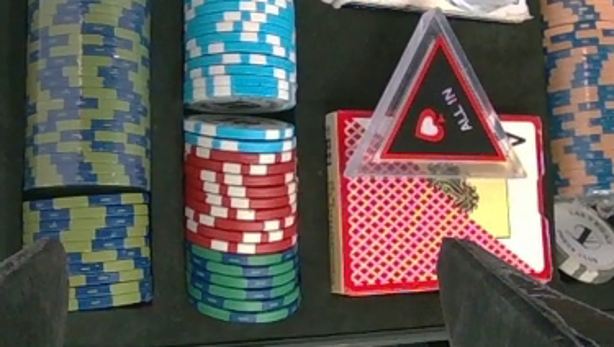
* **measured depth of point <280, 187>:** 23.3 cm
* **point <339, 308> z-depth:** 25.2 cm
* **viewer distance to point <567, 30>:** 29.8 cm
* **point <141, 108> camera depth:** 22.1 cm
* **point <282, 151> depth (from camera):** 23.5 cm
